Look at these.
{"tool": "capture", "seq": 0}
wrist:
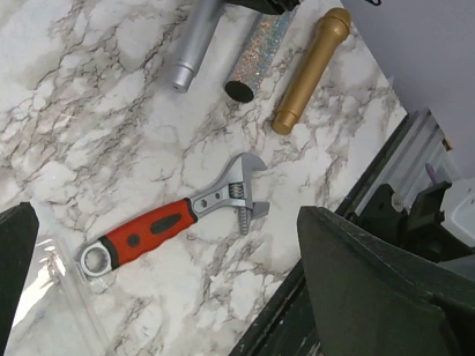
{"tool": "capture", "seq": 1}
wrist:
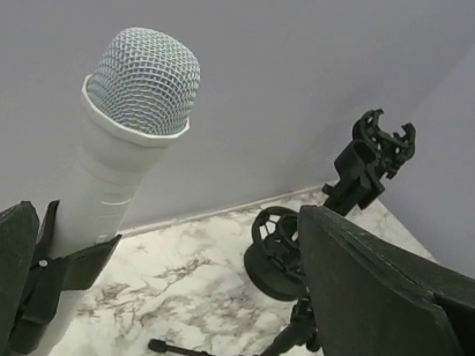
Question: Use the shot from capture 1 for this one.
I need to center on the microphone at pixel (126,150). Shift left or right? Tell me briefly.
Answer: Left, as far as I can tell.

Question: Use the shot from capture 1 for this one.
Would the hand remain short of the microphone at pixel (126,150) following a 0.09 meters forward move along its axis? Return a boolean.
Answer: False

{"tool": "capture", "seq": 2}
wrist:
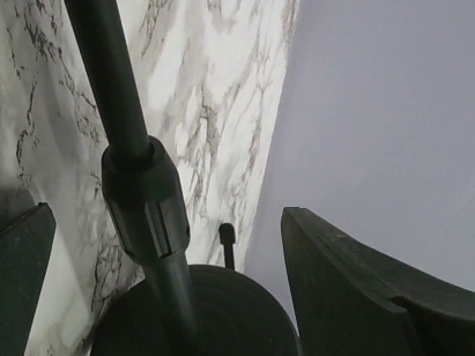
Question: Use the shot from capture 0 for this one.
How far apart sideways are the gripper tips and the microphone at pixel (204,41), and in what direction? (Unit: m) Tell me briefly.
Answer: Probably 0.022 meters to the right.

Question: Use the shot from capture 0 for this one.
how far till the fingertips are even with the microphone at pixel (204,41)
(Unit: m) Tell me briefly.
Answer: The microphone at pixel (204,41): 0.316 meters.

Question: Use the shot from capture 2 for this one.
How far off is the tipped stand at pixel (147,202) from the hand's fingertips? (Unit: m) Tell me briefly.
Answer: About 0.019 meters straight-line.

